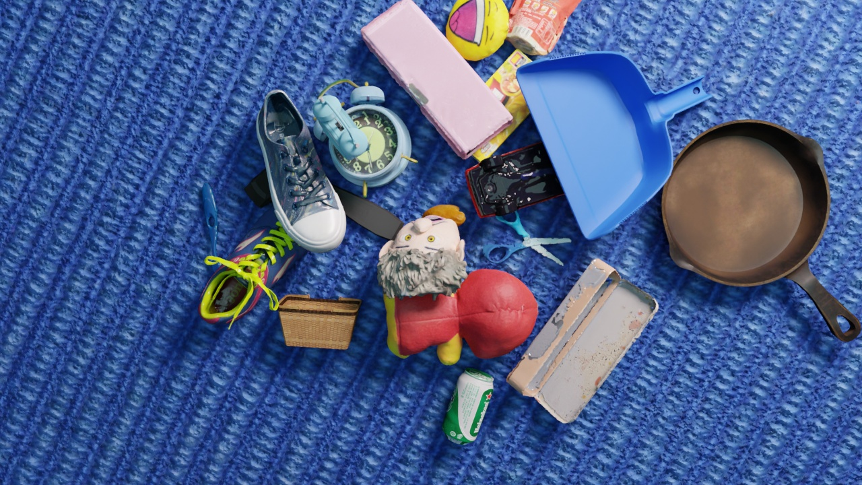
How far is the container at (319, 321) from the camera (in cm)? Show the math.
Edges: (278, 308), (357, 314)
Actual size ≈ 11.4 cm
Size in the image = √((357 - 278)² + (314 - 308)²) = 79 px
Focal length ≈ 620 px
Distance from the camera = focal length × actual size / size in the image = 620 × 11.4 / 79 = 89.5 cm
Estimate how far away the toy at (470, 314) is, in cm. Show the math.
Edges: (387, 313), (537, 313)
Actual size ≈ 20.9 cm
Size in the image = 537 - 387 = 150 px
Distance from the camera = focal length × actual size / size in the image = 620 × 20.9 / 150 = 86.4 cm
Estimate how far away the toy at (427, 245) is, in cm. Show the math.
Edges: (436, 205), (435, 296)
Actual size ≈ 12.1 cm
Size in the image = √((436 - 435)² + (296 - 205)²) = 91 px
Distance from the camera = focal length × actual size / size in the image = 620 × 12.1 / 91 = 82.4 cm
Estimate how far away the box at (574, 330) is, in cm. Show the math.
Edges: (628, 280), (537, 402)
Actual size ≈ 21.0 cm
Size in the image = √((628 - 537)² + (402 - 280)²) = 152 px
Distance from the camera = focal length × actual size / size in the image = 620 × 21.0 / 152 = 85.7 cm
